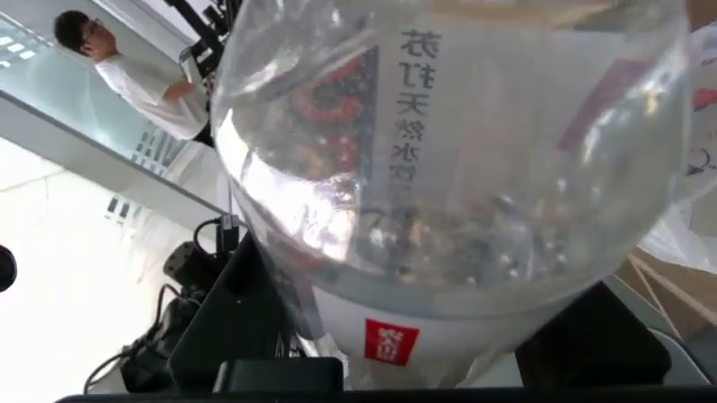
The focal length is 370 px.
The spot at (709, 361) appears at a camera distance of 78.4 centimetres.
